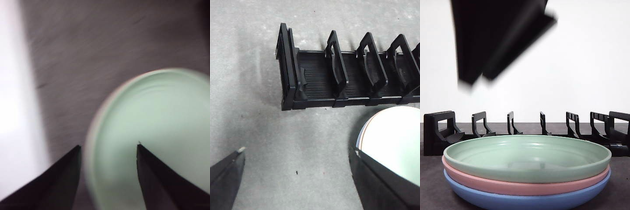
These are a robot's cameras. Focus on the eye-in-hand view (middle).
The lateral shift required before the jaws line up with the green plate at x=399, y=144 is 18.1 centimeters to the right.
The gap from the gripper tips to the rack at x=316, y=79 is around 26.6 centimeters.
